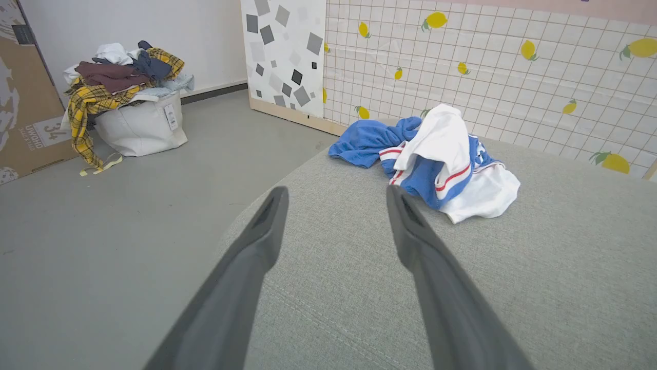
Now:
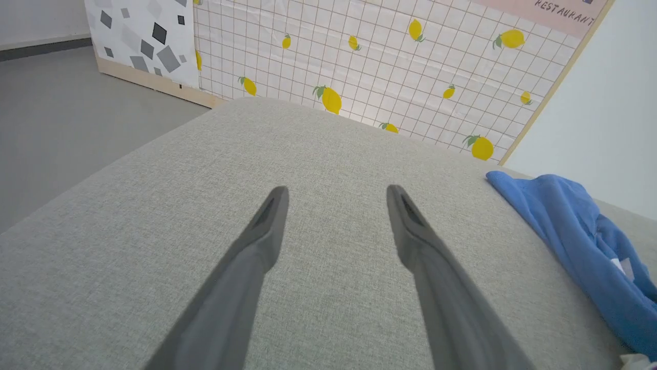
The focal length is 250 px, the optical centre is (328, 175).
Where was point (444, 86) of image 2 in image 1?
[563, 101]
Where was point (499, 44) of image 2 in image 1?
[627, 55]
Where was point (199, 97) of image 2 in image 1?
[321, 125]
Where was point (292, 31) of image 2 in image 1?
[404, 64]
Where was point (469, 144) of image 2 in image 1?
[597, 161]
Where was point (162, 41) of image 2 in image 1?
[298, 82]
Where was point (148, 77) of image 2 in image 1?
[285, 110]
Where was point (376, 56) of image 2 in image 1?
[486, 78]
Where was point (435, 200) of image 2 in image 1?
[552, 190]
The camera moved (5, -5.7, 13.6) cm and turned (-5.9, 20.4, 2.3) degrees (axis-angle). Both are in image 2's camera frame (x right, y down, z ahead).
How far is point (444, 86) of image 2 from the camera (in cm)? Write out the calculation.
In image 1: (563, 101)
Lens distortion: too large to triangulate
Estimated depth: about 83.0 cm
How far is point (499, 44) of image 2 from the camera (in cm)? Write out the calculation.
In image 1: (627, 55)
Lens distortion: too large to triangulate
Estimated depth: about 73.4 cm
